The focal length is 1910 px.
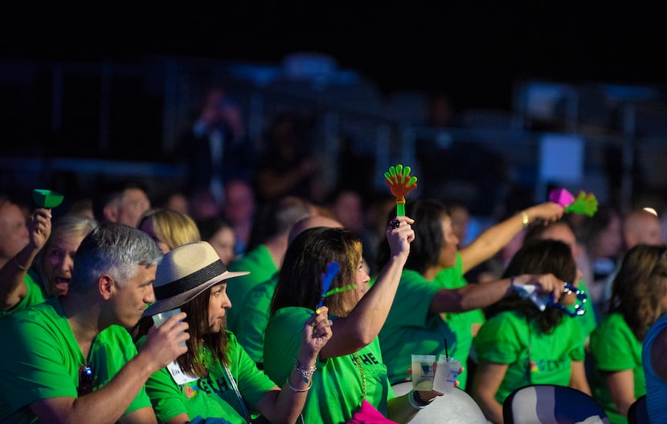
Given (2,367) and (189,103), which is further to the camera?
(189,103)

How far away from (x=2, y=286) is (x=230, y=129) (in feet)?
39.0

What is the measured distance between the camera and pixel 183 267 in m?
7.54

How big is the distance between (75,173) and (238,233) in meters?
1.76

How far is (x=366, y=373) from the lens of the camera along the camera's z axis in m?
8.23

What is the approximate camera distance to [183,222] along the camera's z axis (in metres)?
10.9

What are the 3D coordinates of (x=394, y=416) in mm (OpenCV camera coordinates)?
(272, 918, 8555)

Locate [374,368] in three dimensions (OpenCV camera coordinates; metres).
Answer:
(0.18, 0.69, 8.38)

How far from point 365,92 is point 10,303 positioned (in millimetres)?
16513

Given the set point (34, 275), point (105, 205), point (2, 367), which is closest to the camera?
point (2, 367)

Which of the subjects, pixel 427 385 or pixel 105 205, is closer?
pixel 427 385

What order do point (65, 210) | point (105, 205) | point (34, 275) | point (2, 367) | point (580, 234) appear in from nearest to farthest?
point (2, 367), point (34, 275), point (105, 205), point (65, 210), point (580, 234)

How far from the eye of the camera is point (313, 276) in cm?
809

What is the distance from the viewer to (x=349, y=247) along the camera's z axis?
8.14m

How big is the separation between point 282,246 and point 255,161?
359 inches

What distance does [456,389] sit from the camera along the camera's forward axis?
30.2 ft

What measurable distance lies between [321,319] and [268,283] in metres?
3.53

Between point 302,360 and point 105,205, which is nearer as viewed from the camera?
point 302,360

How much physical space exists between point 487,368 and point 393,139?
11.8 metres

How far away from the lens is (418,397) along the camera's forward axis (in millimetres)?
8375

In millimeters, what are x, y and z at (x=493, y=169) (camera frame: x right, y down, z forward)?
(1819, -479, 21625)

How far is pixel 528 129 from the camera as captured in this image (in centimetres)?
2292

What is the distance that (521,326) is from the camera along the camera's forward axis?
1066 centimetres
